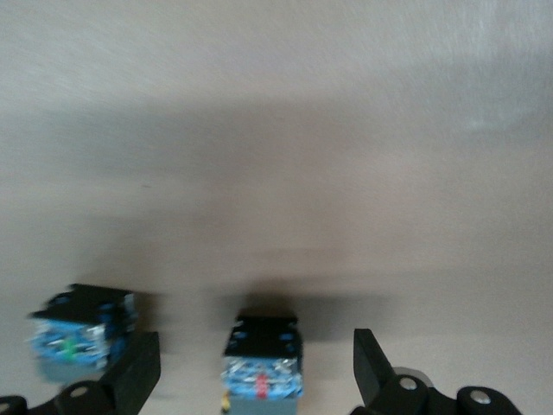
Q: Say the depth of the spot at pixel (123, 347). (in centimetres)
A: 16.9 centimetres from the camera.
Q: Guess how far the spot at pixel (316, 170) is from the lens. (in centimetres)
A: 14.2 centimetres from the camera.
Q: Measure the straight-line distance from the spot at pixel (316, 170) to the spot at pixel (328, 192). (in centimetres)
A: I'd say 1.1 centimetres.
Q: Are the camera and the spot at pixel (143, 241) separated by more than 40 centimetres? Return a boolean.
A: false
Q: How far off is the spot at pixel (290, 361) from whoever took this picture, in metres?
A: Maybe 0.149 metres.
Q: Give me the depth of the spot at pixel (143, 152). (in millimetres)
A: 146 millimetres or so.
